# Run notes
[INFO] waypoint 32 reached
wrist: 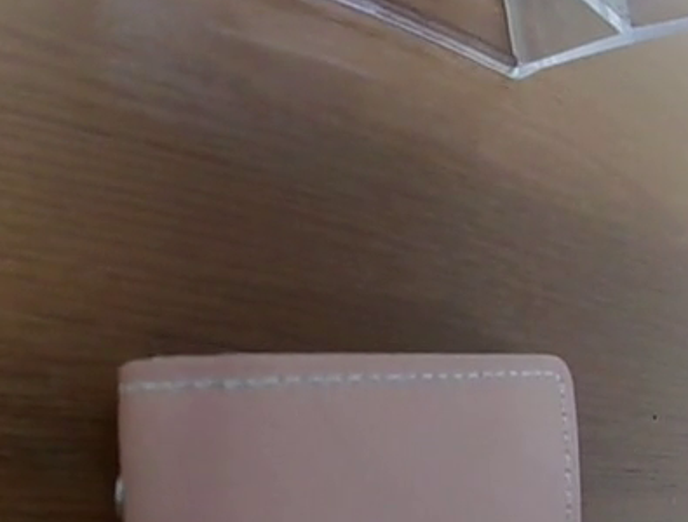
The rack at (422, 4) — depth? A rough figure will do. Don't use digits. one hundred forty-five millimetres
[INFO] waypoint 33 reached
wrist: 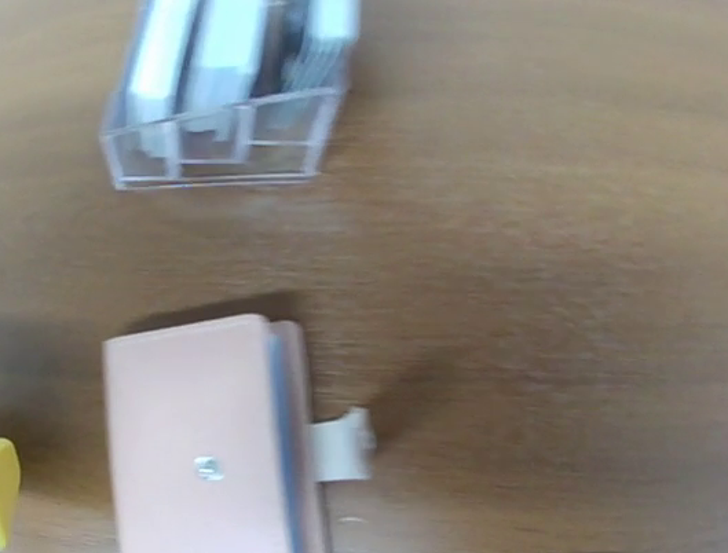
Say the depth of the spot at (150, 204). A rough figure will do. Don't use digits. two hundred fifty-two millimetres
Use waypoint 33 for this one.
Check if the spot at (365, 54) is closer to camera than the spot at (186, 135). no
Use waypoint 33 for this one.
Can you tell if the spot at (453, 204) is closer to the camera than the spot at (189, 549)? no
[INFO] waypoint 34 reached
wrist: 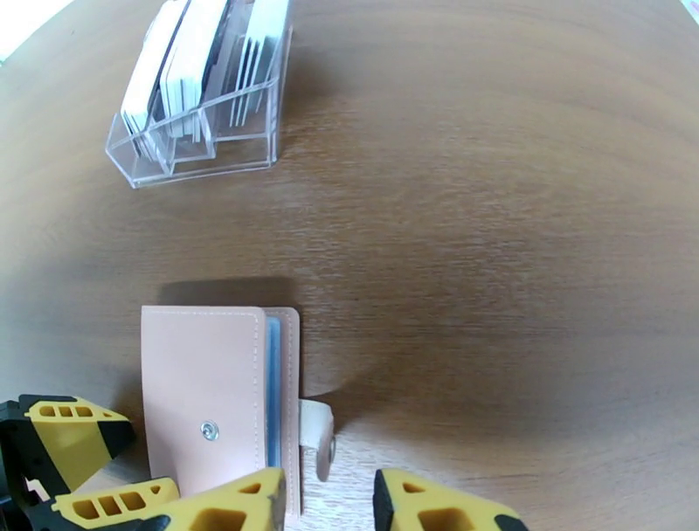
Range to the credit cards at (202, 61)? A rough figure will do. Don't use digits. one hundred sixteen millimetres
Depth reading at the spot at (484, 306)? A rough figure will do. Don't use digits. one hundred fifty-five millimetres
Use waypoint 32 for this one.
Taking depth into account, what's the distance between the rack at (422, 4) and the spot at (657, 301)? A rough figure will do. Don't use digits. eighty-six millimetres
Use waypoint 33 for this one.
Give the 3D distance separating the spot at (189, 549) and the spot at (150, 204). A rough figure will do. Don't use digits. one hundred fifty-two millimetres
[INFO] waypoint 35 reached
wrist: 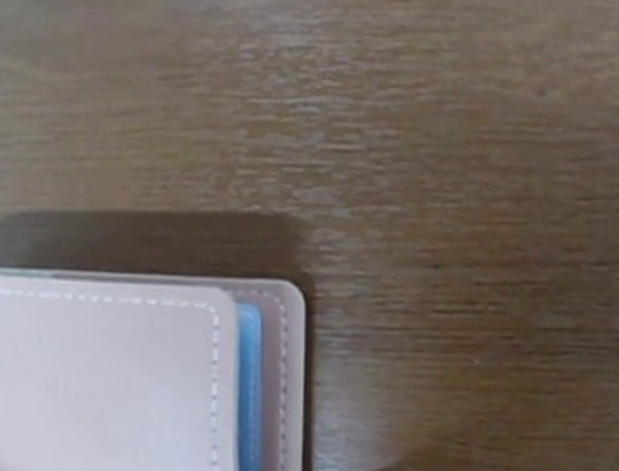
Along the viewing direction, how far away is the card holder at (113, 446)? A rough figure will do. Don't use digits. one hundred twenty-three millimetres
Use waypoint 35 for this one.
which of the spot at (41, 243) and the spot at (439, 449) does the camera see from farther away the spot at (41, 243)
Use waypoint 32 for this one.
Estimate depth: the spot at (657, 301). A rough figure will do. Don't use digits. one hundred sixty-two millimetres
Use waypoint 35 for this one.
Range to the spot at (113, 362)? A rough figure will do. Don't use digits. one hundred twenty-three millimetres
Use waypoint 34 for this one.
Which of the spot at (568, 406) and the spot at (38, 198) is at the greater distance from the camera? the spot at (38, 198)
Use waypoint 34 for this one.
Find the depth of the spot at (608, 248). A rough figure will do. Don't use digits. one hundred forty-seven millimetres
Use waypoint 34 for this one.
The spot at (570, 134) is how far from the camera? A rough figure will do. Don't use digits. one hundred fifty-five millimetres
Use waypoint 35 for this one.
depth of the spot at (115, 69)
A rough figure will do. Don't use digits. one hundred fifty-three millimetres
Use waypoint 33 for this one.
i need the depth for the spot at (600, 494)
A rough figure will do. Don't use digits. one hundred ninety-eight millimetres
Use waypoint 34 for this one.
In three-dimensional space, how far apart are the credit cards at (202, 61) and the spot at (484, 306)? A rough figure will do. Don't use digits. one hundred fifty-eight millimetres
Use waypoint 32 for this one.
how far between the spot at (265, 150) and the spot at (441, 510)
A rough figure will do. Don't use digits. sixty-one millimetres
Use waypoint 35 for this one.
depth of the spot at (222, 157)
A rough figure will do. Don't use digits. one hundred forty-six millimetres
